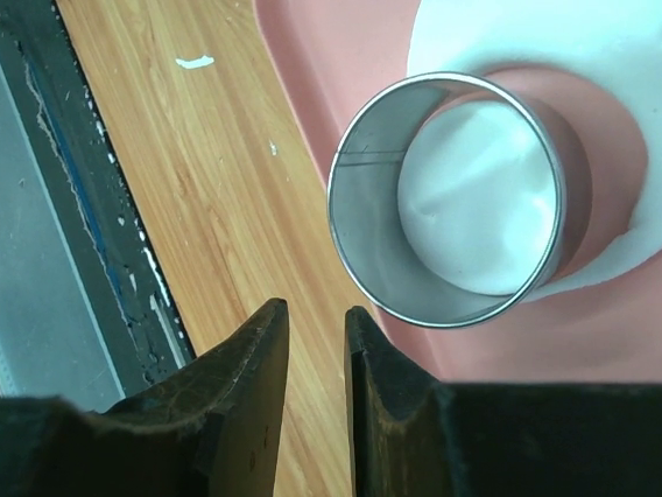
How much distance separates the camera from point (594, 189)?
139 mm

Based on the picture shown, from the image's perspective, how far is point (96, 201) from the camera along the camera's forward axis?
1.207 feet

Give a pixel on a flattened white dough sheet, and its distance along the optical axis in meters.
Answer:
(650, 70), 0.116 meters

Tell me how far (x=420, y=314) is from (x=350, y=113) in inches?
3.49

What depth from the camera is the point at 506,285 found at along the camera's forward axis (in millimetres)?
157

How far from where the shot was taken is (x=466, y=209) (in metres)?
0.162

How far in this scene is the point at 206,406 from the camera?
0.076 m

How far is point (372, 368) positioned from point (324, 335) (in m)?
0.138

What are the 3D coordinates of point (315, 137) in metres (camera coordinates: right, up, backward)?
(-0.006, 0.044, -0.199)

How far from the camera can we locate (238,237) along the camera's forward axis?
26.0 cm

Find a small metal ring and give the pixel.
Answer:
(365,238)

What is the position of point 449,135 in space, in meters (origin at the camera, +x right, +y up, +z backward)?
(0.038, 0.036, -0.160)

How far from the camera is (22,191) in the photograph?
465mm

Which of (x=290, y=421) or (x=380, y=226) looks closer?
(x=380, y=226)

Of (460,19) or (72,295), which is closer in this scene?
(460,19)

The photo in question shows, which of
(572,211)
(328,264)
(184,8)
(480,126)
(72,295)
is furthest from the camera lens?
(72,295)

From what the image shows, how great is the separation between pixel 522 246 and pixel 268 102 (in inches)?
5.15

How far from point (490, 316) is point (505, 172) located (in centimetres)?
4.9

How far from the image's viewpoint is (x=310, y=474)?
0.849 feet
